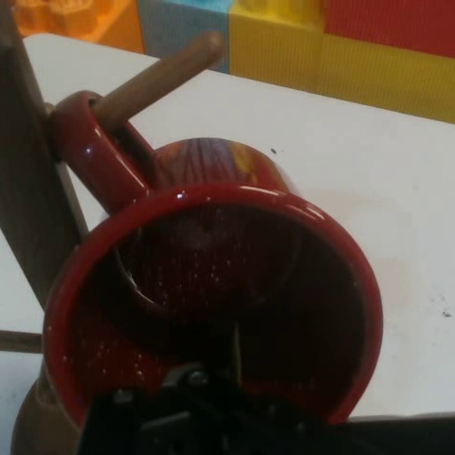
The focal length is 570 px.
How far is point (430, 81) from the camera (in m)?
0.886
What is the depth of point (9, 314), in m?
0.452
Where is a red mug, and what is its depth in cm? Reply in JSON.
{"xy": [310, 332], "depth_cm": 22.1}
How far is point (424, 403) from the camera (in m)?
0.419
